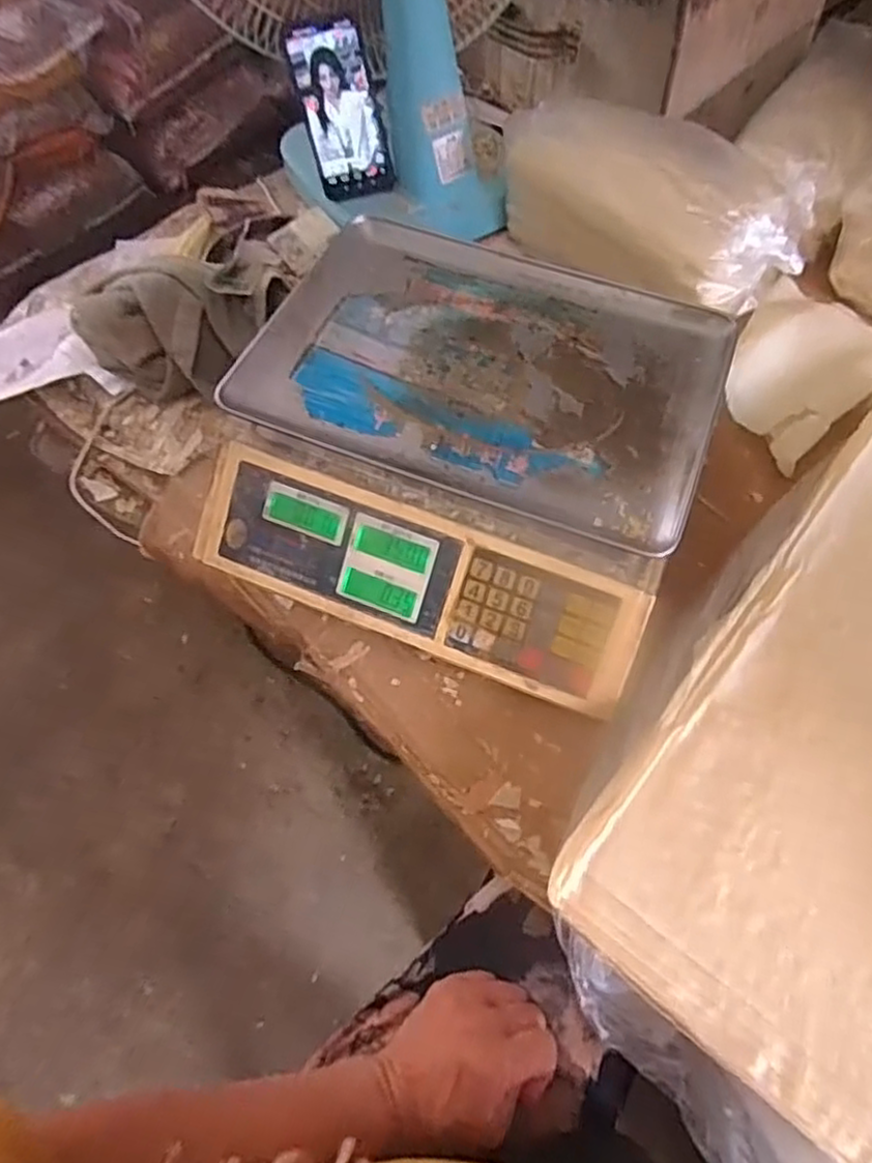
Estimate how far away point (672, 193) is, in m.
0.63
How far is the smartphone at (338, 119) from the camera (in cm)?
70.8
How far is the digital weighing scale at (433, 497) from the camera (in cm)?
55.7
